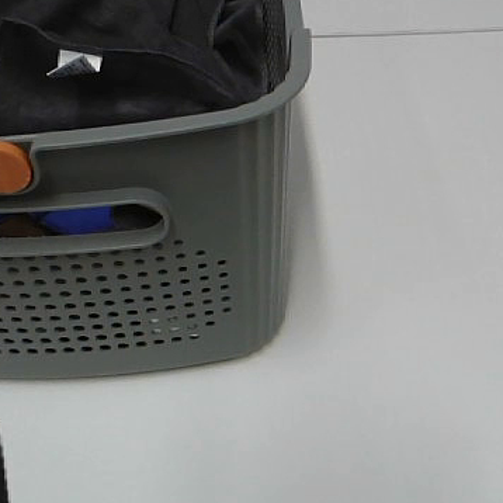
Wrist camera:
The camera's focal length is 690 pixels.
Q: Could a small leftward step, from the camera's view, help line the gripper up with the white tag seen at <75, 63>?
A: Yes
Q: Turn this photo upside down. Is the gripper then to the right or left of the white tag seen at <75, 63>?
A: Left
